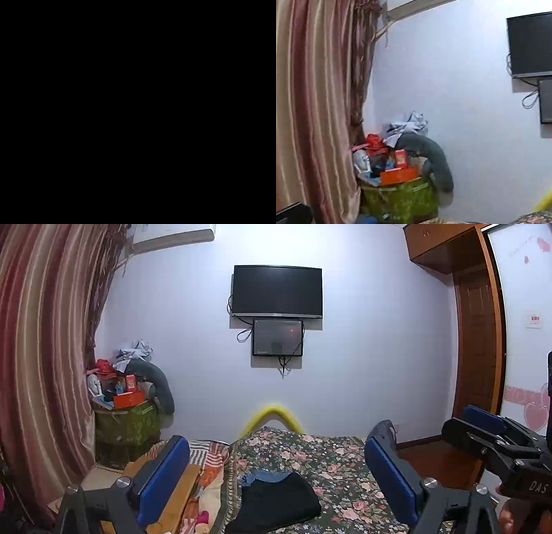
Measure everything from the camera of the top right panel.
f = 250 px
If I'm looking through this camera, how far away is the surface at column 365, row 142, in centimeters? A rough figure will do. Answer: 229 centimeters.
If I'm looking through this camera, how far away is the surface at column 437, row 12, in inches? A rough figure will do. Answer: 80 inches.
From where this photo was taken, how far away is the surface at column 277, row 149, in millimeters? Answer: 1492 millimeters.
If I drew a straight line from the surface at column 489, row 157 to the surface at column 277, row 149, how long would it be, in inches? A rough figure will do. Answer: 58 inches.
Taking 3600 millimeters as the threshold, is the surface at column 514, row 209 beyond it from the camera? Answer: No.
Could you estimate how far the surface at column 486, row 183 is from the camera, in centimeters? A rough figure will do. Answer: 174 centimeters.
